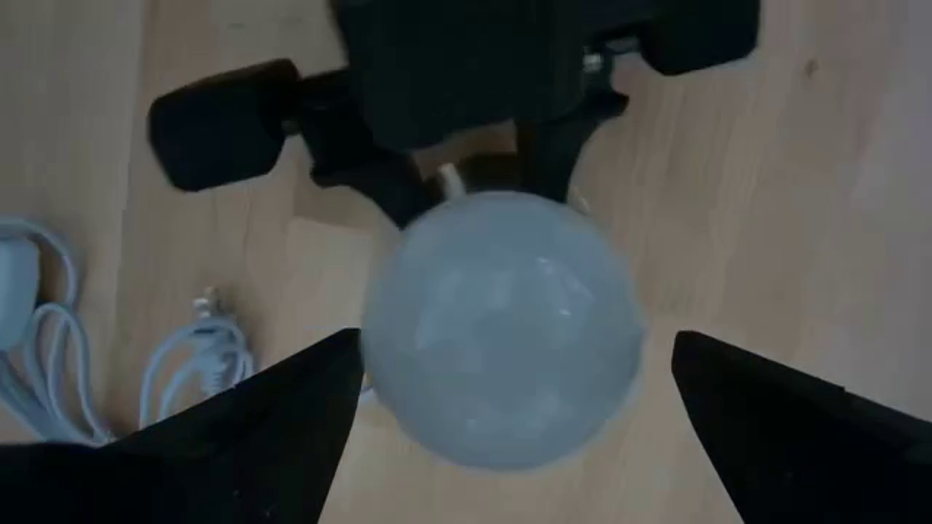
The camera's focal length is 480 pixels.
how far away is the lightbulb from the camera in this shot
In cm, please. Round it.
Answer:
9 cm
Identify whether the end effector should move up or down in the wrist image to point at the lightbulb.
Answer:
up
